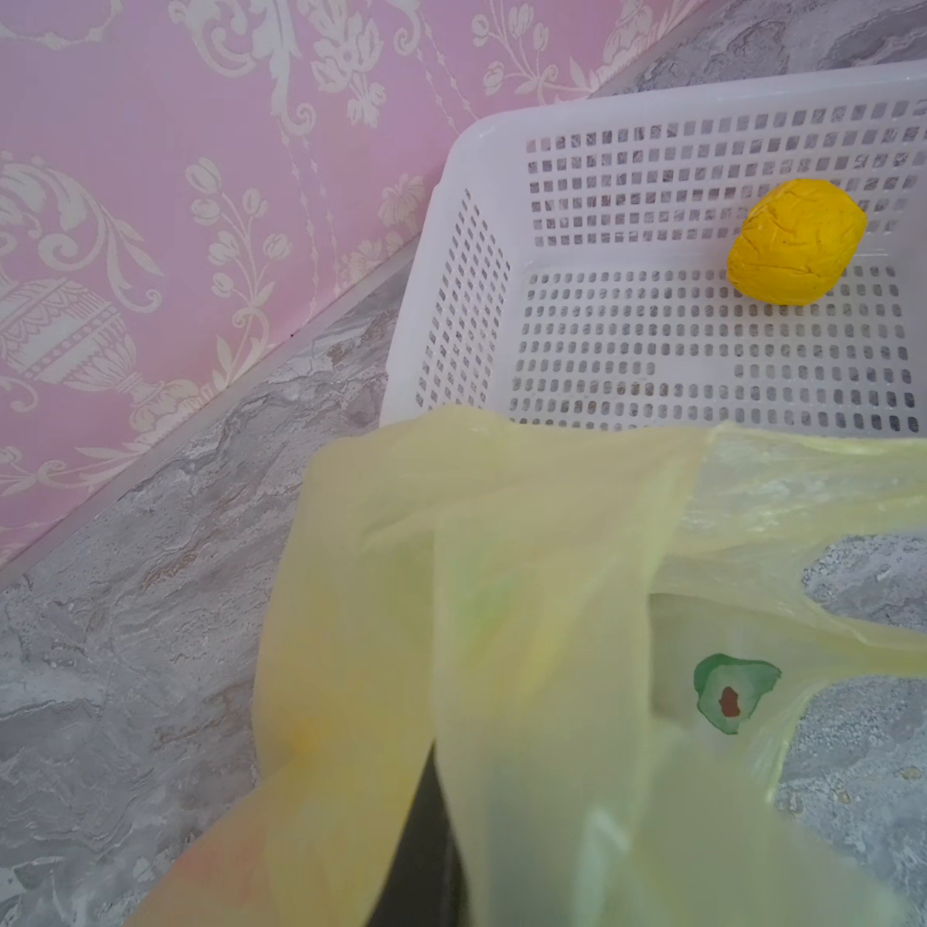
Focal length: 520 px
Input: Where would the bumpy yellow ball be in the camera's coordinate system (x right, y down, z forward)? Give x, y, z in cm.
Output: 20.5, -12.1, 31.9
